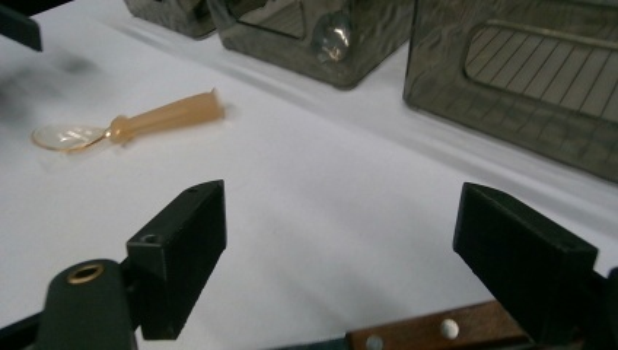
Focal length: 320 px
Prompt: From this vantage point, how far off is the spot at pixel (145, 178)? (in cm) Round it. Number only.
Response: 20

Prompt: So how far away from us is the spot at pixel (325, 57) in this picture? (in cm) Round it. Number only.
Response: 22

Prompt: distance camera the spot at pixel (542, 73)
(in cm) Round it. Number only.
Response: 21

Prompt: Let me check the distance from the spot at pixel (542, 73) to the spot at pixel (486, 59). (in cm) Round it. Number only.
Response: 4

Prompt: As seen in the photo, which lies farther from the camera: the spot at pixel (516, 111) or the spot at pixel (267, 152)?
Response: spot at pixel (267, 152)

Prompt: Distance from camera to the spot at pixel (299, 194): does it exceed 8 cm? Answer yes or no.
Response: Yes.

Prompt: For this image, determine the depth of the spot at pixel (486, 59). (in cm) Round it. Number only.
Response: 23

